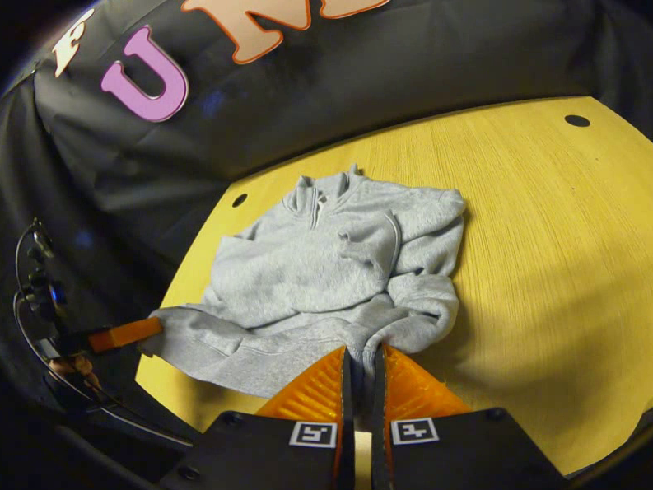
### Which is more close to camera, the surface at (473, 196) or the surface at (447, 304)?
surface at (447, 304)

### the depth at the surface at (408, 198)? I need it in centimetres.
35.4

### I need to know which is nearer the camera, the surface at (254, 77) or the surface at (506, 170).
surface at (506, 170)

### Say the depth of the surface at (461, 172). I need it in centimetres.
38.3

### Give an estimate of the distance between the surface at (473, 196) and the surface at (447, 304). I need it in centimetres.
22.7

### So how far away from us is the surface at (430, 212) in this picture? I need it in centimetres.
30.3

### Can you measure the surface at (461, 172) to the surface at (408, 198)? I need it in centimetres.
12.7

